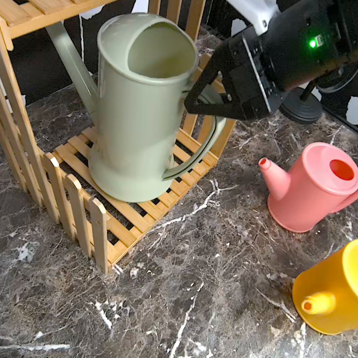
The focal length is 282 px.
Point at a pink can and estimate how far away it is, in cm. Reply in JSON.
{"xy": [316, 189], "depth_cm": 42.3}
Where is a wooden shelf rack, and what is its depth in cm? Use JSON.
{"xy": [19, 15], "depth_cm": 21.7}
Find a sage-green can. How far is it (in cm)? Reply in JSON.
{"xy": [141, 115], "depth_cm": 32.9}
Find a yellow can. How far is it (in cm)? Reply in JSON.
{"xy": [354, 289], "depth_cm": 33.6}
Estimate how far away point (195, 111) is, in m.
0.308
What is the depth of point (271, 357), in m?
0.397
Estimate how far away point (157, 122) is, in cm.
34.0
